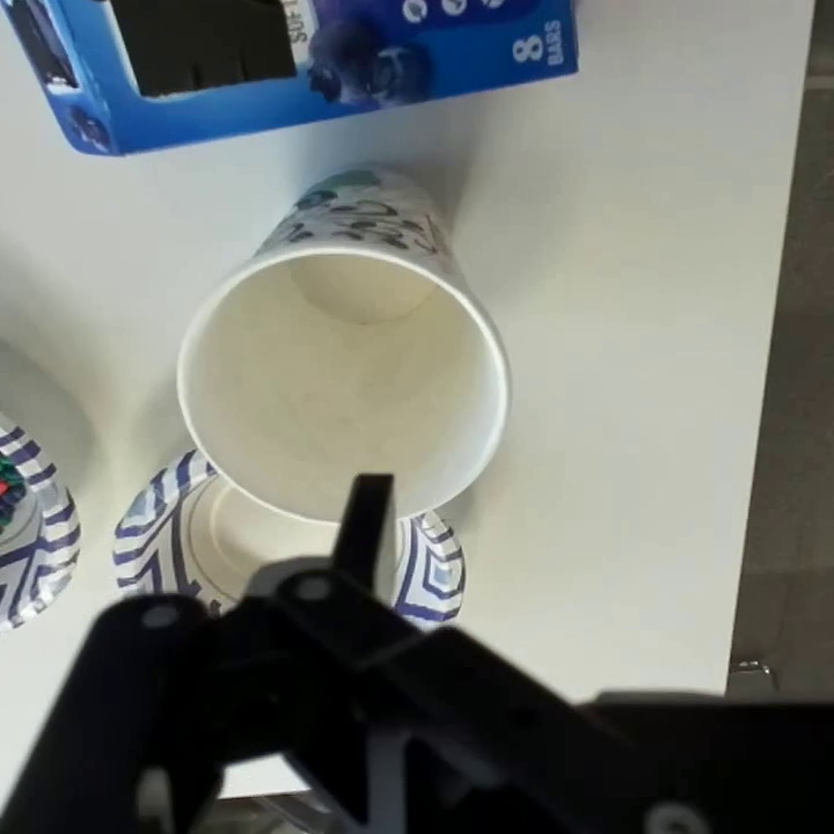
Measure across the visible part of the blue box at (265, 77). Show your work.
Physical size ~ 15.6 cm
Edges: (37, 77), (554, 77)
Size in the image = 554 - 37 = 517 px
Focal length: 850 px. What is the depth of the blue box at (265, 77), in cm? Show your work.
Distance from the camera = focal length * physical size / size in the image = 850 * 15.6 / 517 = 25.6 cm
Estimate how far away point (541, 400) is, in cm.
36.8
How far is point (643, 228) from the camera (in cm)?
32.7
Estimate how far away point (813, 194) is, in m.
1.124
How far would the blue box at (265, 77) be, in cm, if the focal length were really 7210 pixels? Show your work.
Distance from the camera = focal length * physical size / size in the image = 7210 * 15.6 / 517 = 217.6 cm
